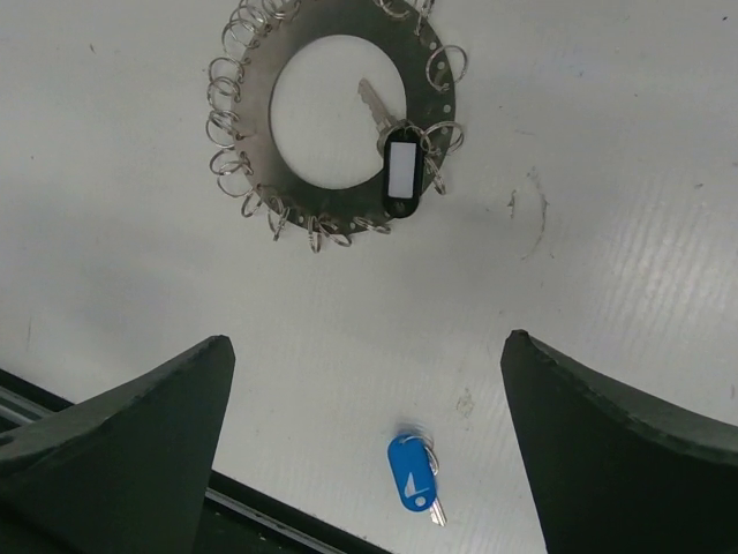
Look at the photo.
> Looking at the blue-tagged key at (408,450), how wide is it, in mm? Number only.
24
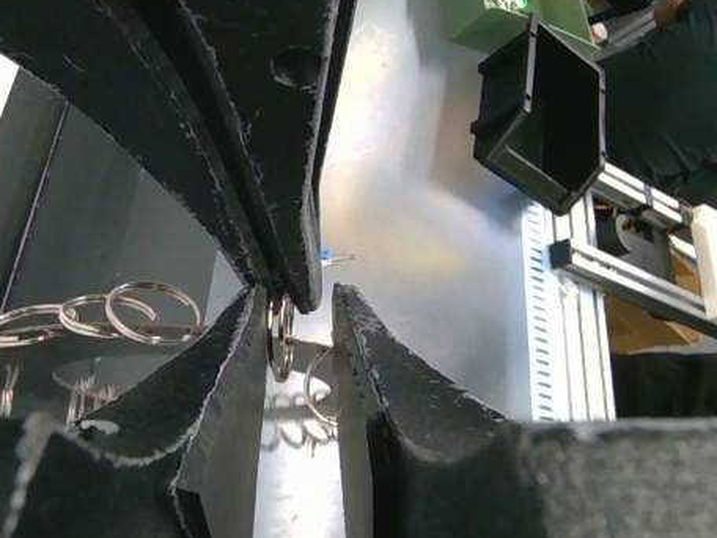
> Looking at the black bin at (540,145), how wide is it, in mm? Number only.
167
